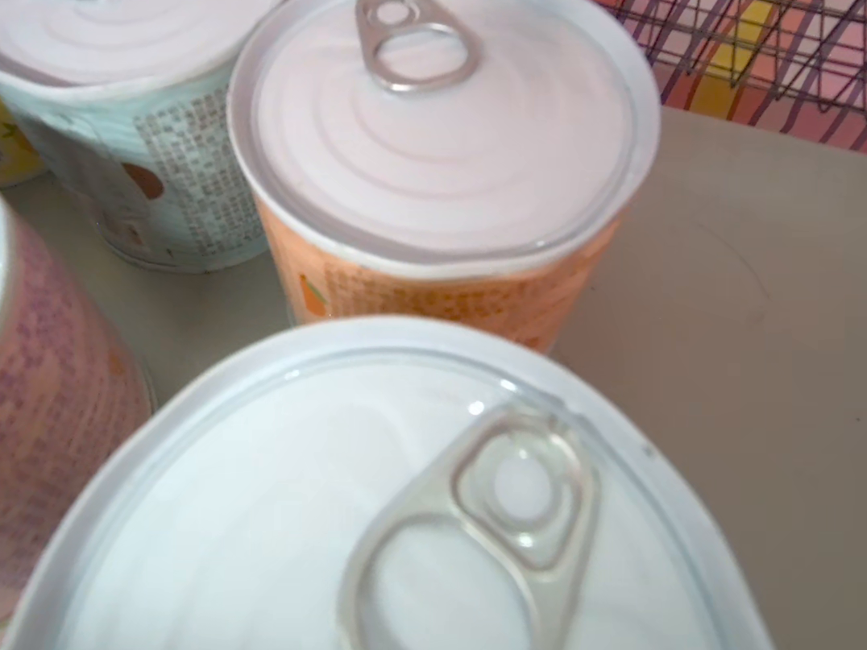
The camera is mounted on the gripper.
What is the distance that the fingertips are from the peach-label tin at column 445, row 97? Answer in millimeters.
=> 80
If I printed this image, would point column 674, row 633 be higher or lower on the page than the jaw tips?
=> lower
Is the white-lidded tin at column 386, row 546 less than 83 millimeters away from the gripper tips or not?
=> yes
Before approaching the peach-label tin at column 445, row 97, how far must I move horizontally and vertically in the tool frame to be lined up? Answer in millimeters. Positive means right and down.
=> [14, -69]
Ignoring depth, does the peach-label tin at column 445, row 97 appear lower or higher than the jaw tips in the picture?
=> higher
